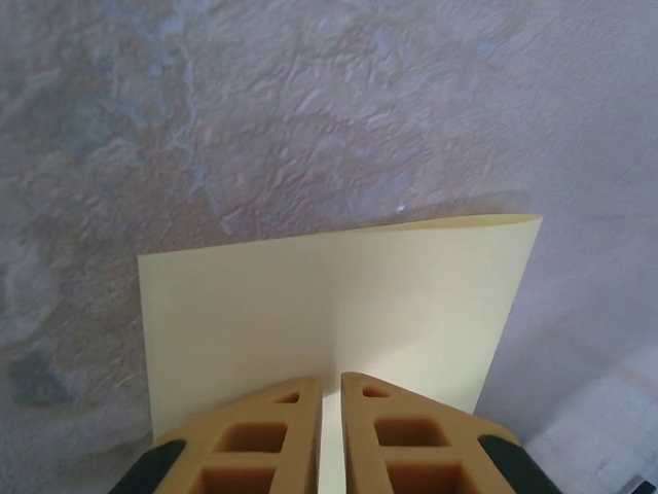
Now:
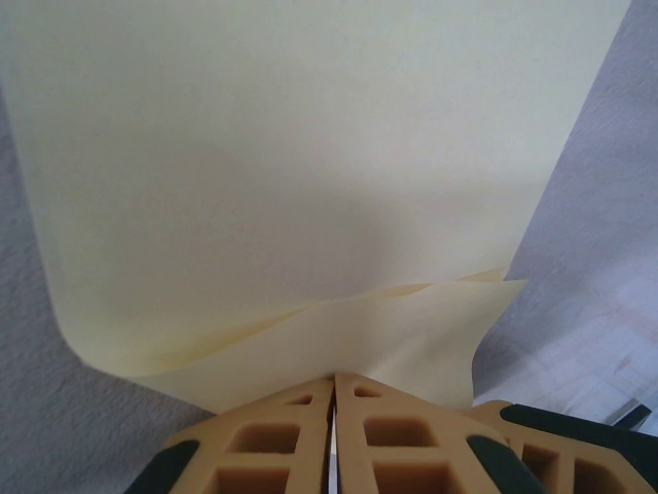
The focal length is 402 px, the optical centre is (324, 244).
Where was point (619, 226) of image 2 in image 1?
[548, 397]
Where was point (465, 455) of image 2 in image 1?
on the gripper
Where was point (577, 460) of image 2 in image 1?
out of view
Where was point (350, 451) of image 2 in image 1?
on the gripper
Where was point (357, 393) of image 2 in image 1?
on the gripper
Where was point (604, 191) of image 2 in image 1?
[523, 390]
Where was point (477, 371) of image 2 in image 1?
out of view
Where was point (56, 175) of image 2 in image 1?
out of view
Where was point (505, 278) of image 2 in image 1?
hidden
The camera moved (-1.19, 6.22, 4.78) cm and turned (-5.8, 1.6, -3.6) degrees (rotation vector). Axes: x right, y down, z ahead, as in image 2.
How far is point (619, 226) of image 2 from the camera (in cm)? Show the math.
Same point in image 1: (548, 397)
Lens distortion: small
With the camera's turn undone = (548, 397) rotated by (5.8, -1.6, 3.6) degrees = (518, 363)
Parallax in y = 363 − 226 = 137 px
Pixels from centre = 363 − 244 = 119 px
Depth = (focal length × move down − pixels from centre × move ahead) ÷ parallax = (402 × 6.22 − 119 × 4.78) ÷ 137 = (2500.44 − 568.82) ÷ 137 = 1931.62 ÷ 137 = 14.1 cm
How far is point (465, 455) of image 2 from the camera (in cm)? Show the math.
Same point in image 1: it moves with the camera, so can't triangulate
Depth by eye ≈ 5.8 cm
